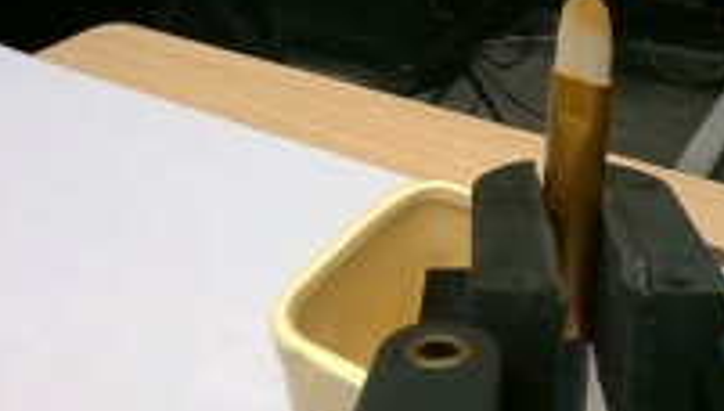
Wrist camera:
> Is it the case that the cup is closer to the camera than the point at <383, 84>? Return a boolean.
true
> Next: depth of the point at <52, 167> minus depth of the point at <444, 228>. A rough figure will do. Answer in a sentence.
The point at <52, 167> is farther from the camera than the point at <444, 228> by 24 cm.
